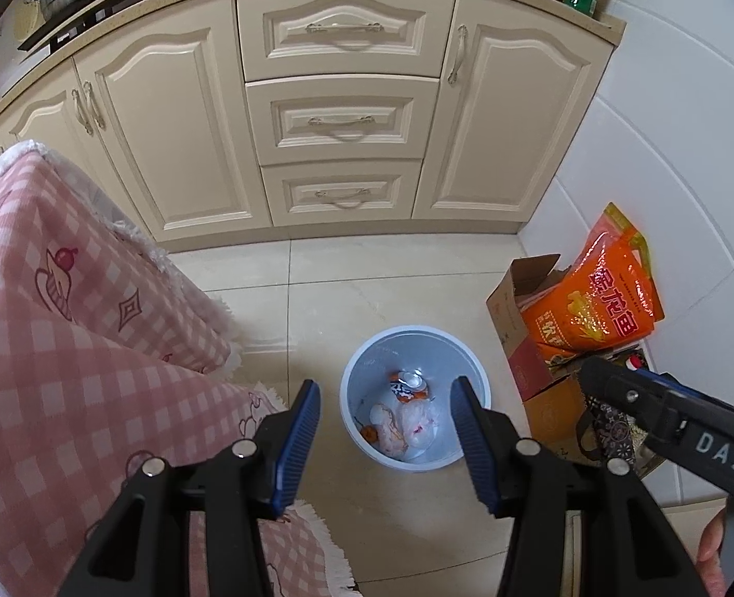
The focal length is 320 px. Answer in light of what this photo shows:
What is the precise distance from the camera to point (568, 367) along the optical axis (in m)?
0.718

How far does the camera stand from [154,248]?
0.233m

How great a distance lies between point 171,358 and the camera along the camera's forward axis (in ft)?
0.848

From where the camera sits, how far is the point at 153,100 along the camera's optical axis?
484mm

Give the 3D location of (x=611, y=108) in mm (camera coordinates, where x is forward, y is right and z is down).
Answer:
(494, 577, -465)

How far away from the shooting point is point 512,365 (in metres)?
0.773

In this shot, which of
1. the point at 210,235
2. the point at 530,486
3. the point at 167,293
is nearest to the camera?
the point at 530,486

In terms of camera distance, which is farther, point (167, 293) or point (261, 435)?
point (167, 293)

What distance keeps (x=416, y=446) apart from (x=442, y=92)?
0.782 meters

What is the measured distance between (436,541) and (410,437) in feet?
0.891

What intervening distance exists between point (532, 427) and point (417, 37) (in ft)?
3.043

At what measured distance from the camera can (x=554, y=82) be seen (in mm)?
529

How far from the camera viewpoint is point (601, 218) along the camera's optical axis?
570 millimetres

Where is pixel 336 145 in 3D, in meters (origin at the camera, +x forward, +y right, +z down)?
(0.690, -0.075, -0.358)

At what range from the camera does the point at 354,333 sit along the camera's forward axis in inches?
32.90

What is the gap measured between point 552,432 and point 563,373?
20.6 cm

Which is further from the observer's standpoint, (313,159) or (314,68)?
(313,159)

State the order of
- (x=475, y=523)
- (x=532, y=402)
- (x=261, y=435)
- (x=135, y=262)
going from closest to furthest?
(x=261, y=435) < (x=135, y=262) < (x=475, y=523) < (x=532, y=402)

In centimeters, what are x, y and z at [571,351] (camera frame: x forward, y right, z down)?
(66.4, 50.0, 12.8)

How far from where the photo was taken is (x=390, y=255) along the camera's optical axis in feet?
3.178

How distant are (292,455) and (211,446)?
14.9cm

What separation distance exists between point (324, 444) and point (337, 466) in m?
0.060

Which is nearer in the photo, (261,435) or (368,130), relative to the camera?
(261,435)
